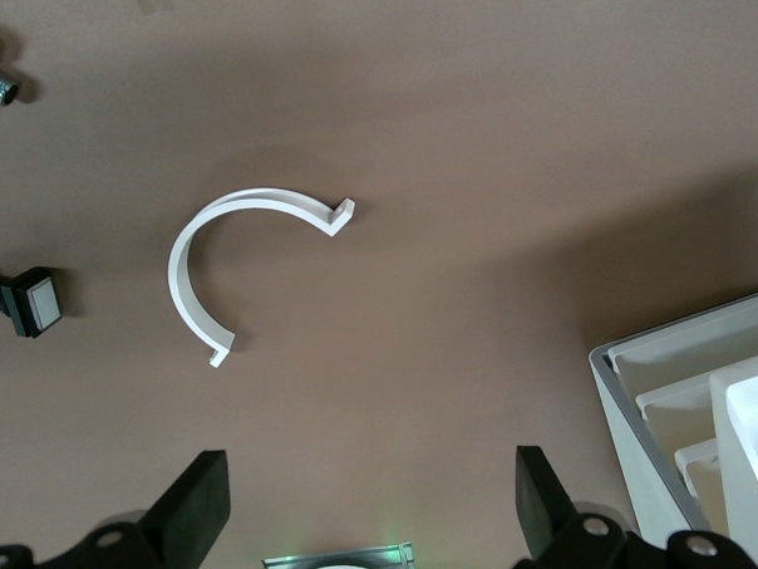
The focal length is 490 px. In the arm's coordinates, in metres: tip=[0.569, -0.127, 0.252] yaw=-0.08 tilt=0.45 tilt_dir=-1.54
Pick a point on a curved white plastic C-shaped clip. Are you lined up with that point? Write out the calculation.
Curved white plastic C-shaped clip: at (182, 274)
Going straight down, the gripper lands at: (372, 185)
Gap right in the image ≈ -0.161 m
Gap up in the image ≈ -0.065 m
Image right, in the arm's axes = (cos(yaw), sin(yaw)) = (cos(-0.08), sin(-0.08)) = (0.997, -0.080)
Image up, in the arm's axes = (-sin(yaw), cos(yaw)) = (0.080, 0.997)
Move = gap right * image right + gap up * image up = -0.161 * (0.997, -0.080) + (-0.065) * (0.080, 0.997) = (-0.166, -0.052) m
Goal = tip + move = (0.569, -0.127) + (-0.166, -0.052) = (0.403, -0.179) m
Length of the move = sqrt((-0.166)^2 + (-0.052)^2) = 0.174 m
Lined up (within 0.02 m)? 0.174 >= 0.02, so no
